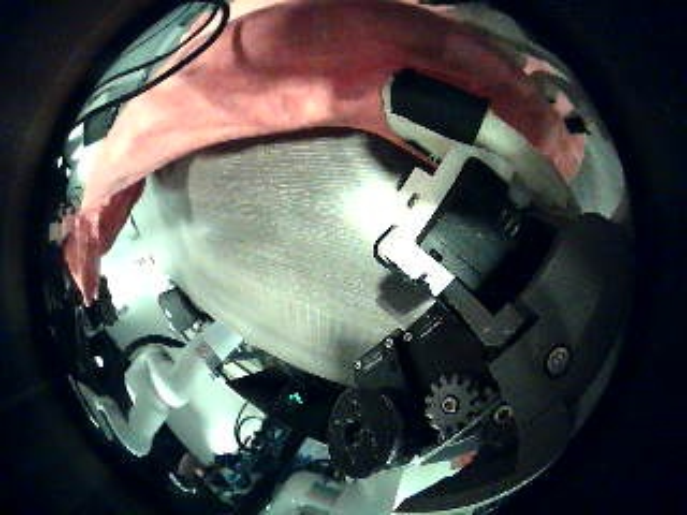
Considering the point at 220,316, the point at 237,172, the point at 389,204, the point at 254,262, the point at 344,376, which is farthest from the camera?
the point at 220,316

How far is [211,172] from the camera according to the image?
0.121 meters

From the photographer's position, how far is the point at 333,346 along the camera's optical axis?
0.150 m

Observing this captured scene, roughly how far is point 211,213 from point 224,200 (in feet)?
0.109

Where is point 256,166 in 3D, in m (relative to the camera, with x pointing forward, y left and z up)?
(0.101, 0.059, 0.063)

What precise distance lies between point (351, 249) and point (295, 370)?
1.468 ft

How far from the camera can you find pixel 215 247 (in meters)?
0.162

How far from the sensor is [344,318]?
0.128m

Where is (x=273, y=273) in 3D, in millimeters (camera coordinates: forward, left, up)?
(137, 57, -18)

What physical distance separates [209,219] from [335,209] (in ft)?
0.498

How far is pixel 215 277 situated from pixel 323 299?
17.1 cm

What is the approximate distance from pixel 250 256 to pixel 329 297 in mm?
84

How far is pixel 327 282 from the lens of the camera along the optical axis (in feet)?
0.389

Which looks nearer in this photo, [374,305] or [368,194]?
[368,194]

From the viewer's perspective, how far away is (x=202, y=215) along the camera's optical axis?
151 mm

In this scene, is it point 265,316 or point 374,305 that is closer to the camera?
point 374,305

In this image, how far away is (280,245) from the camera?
122 mm

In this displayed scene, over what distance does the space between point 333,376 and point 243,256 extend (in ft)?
0.610

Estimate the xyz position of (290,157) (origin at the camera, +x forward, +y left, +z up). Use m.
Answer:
(0.091, 0.029, 0.060)

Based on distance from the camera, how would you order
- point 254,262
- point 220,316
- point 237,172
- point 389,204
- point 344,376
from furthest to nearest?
point 220,316 → point 344,376 → point 254,262 → point 237,172 → point 389,204

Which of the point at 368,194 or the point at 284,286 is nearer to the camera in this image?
the point at 368,194

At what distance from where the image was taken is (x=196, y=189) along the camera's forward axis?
0.458 ft

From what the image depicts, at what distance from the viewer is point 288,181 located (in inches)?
3.85
